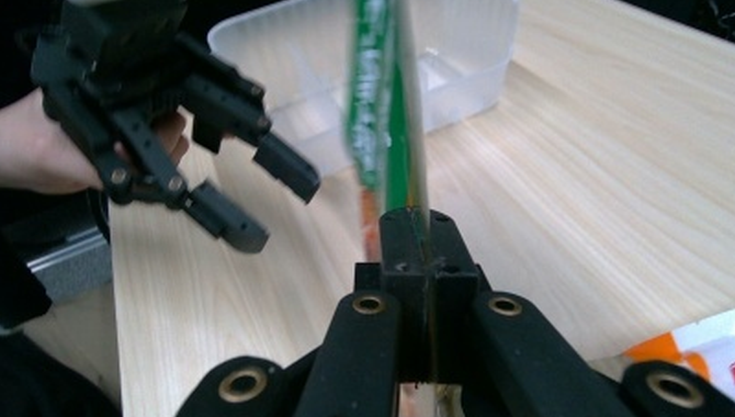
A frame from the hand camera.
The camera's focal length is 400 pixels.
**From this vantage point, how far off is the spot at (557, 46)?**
Roughly 430 millimetres.

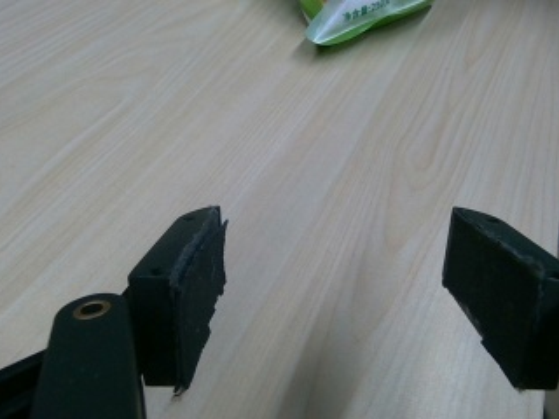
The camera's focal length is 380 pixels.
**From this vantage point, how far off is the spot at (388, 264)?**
Roughly 158 millimetres.

